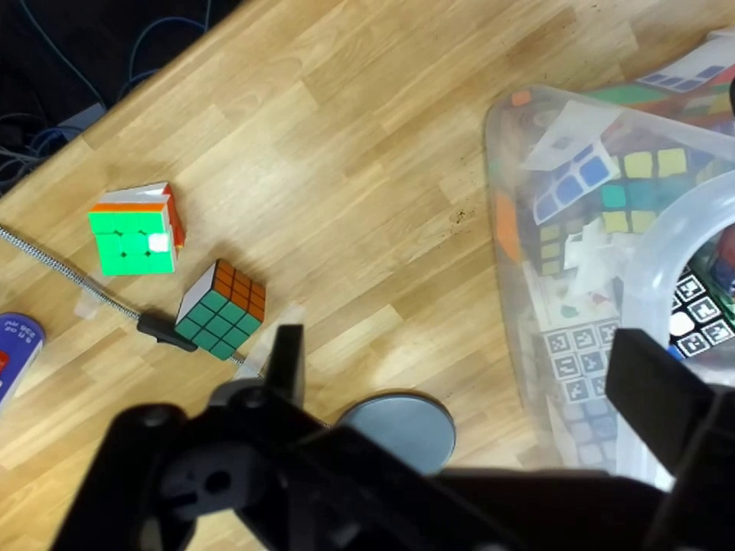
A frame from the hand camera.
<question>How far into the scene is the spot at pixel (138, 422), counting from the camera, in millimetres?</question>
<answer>That's 103 millimetres.</answer>
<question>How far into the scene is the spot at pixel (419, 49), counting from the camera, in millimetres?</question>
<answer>That's 449 millimetres.</answer>
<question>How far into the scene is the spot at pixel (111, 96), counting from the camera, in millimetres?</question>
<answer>That's 1130 millimetres.</answer>
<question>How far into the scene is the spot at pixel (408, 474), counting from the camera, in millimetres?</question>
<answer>That's 88 millimetres.</answer>
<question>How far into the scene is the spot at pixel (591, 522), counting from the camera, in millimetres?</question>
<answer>That's 86 millimetres.</answer>
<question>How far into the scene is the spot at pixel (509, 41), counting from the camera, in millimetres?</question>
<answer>That's 455 millimetres.</answer>
